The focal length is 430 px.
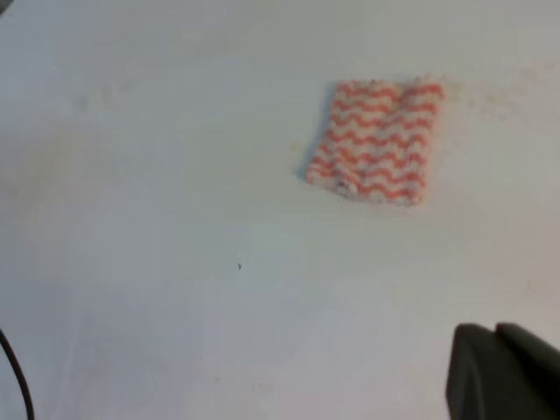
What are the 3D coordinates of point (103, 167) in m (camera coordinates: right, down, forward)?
(-0.187, -0.033, 0.460)

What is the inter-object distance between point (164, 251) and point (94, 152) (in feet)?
0.522

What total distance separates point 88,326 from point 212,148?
7.79 inches

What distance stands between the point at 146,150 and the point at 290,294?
22.4cm

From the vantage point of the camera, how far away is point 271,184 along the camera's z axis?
1.308ft

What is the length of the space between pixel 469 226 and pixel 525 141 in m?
0.087

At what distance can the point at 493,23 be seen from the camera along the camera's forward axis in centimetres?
40.8

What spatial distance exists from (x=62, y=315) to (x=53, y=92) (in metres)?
0.290

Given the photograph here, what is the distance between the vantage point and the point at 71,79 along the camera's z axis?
21.22 inches

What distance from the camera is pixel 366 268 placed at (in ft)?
1.109

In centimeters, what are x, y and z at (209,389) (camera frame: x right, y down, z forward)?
(-5.3, 14.4, 32.7)

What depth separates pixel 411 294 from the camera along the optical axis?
0.319 meters

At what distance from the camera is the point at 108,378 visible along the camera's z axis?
1.154 ft

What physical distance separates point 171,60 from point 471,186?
35.6 centimetres

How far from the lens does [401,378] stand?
296 millimetres

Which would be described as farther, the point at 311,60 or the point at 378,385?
the point at 311,60

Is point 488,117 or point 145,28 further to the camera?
point 145,28

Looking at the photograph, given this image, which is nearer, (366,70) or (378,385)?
(378,385)

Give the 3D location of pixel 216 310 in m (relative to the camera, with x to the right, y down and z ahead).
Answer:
(-0.052, 0.091, 0.354)

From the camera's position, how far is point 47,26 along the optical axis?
59.1 centimetres

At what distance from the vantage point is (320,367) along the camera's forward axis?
313 millimetres
